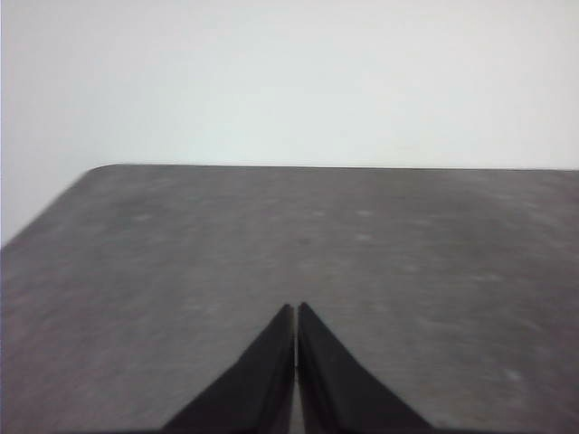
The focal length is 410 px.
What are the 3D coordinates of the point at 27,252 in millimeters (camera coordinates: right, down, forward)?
(-299, 39, 460)

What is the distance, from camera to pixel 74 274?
42.7 cm

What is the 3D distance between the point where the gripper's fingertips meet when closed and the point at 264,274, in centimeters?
31.9

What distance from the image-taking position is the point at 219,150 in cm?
72.4

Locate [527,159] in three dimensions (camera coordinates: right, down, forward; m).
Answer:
(0.437, -0.109, 0.780)

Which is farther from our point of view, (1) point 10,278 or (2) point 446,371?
(1) point 10,278

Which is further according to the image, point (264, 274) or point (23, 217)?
point (23, 217)

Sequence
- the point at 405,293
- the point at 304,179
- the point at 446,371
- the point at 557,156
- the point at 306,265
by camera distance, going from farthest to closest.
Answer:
1. the point at 557,156
2. the point at 304,179
3. the point at 306,265
4. the point at 405,293
5. the point at 446,371

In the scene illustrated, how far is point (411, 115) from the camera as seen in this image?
72.2 centimetres

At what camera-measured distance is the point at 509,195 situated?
0.666 metres

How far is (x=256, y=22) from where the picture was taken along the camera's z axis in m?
0.639

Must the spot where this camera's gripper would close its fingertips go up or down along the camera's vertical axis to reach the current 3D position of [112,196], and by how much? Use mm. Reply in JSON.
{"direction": "up", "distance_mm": 60}

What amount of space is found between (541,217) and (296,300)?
1.362 feet

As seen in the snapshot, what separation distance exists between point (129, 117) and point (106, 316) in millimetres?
419

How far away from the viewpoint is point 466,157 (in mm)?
768

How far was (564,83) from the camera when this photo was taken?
0.718 meters

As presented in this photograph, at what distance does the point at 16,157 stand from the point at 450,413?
741 millimetres

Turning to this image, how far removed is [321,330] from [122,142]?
0.688 meters

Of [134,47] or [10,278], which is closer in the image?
[10,278]

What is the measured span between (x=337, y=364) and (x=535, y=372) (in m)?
0.319

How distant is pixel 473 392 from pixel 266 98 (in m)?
0.537

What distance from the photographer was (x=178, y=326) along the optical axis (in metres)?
0.362

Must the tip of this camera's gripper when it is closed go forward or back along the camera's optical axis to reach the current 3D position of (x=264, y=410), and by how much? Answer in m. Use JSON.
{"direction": "back", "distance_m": 0.047}

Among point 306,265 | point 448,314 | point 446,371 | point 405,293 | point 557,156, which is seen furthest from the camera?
point 557,156

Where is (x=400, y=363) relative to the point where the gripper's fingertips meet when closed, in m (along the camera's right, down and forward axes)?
(0.083, 0.088, 0.209)

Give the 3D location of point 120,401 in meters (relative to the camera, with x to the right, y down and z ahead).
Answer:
(-0.124, 0.130, 0.291)

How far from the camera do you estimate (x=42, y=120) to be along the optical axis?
0.671 metres
